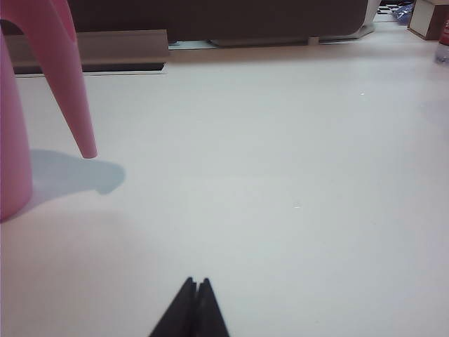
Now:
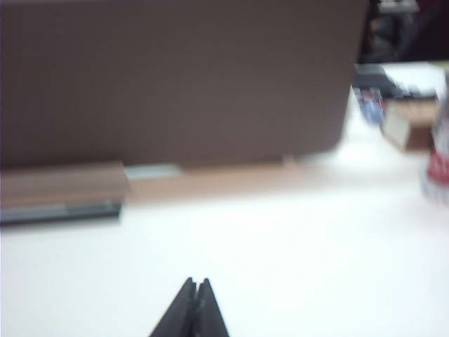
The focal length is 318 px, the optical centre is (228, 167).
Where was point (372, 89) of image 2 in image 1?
out of view
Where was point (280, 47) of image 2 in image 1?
out of view
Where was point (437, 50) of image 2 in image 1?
out of view
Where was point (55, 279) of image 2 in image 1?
[112, 95]
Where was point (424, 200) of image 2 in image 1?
[435, 65]
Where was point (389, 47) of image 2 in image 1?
out of view
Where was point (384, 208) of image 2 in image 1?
[394, 68]
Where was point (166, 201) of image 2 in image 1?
[201, 63]
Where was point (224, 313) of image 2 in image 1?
[241, 111]
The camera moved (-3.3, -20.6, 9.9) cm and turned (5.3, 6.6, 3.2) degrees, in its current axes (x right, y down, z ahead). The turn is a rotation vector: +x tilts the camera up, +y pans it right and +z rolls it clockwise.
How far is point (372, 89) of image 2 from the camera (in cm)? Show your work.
Match in image 1: out of view, so can't triangulate
Estimated depth ≈ 89.7 cm
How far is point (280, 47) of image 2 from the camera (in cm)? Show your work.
Match in image 1: out of view, so can't triangulate
Estimated depth ≈ 51.4 cm
